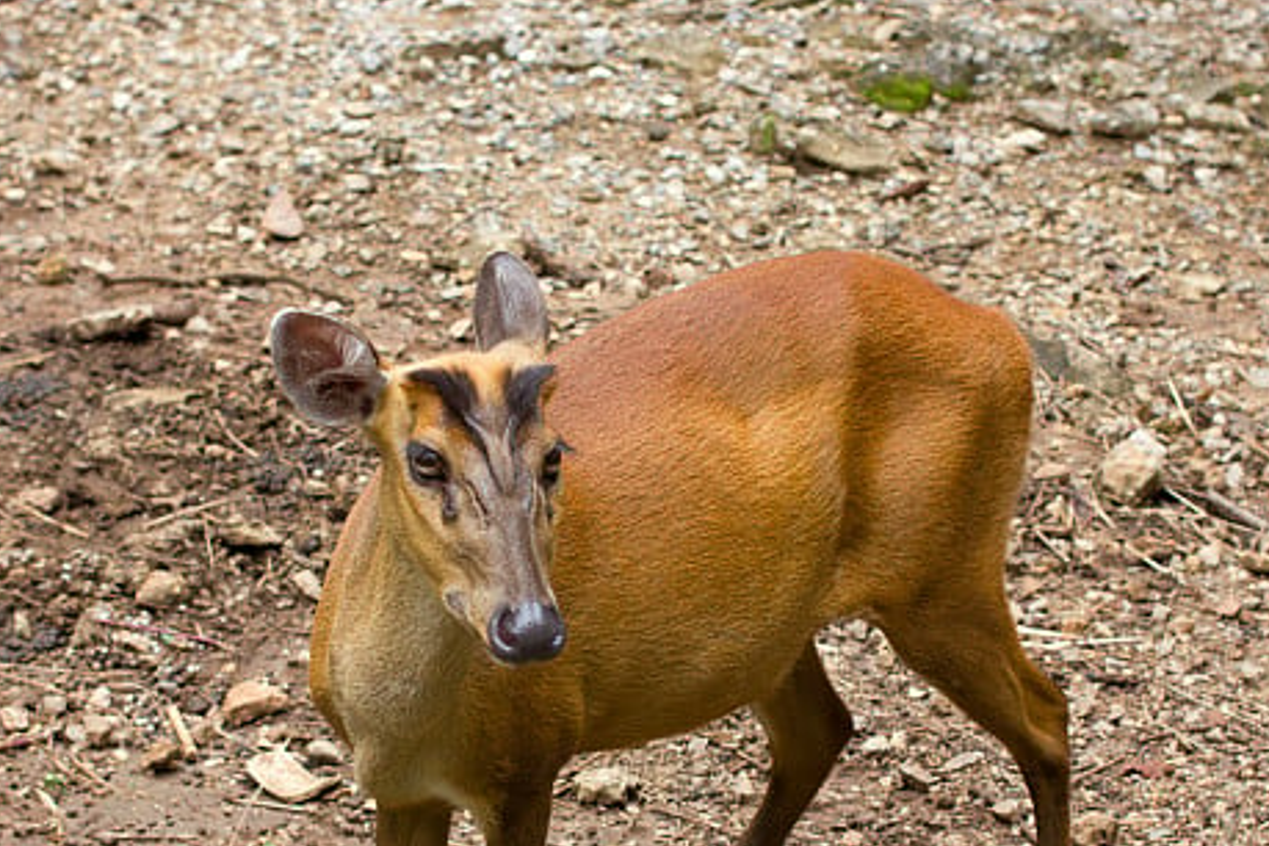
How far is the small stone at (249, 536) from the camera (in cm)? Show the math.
Edge pixels: (213, 536), (285, 539)
Physical span ≈ 22.8 cm
Apparent span = √((285 − 213)² + (539 − 536)²) = 72 px
Focal length ≈ 2260 px
Depth = focal length × physical span ÷ apparent span = 2260 × 22.8 ÷ 72 = 715.7 cm
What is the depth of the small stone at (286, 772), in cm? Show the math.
Edge pixels: (249, 758), (322, 795)
Physical span ≈ 23.6 cm
Apparent span = √((322 − 249)² + (795 − 758)²) = 82 px
Depth = focal length × physical span ÷ apparent span = 2260 × 23.6 ÷ 82 = 650.4 cm
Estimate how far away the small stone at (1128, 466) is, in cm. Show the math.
Edge pixels: (1134, 430), (1134, 505)
Physical span ≈ 25.2 cm
Apparent span = 505 − 430 = 75 px
Depth = focal length × physical span ÷ apparent span = 2260 × 25.2 ÷ 75 = 759.4 cm
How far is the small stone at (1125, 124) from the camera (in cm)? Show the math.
Edge pixels: (1084, 121), (1158, 121)
Physical span ≈ 31.6 cm
Apparent span = 1158 − 1084 = 74 px
Depth = focal length × physical span ÷ apparent span = 2260 × 31.6 ÷ 74 = 965.1 cm
